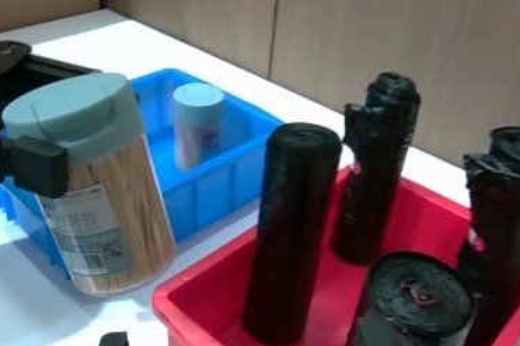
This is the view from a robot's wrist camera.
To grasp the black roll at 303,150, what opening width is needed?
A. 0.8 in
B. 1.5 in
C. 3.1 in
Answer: B.
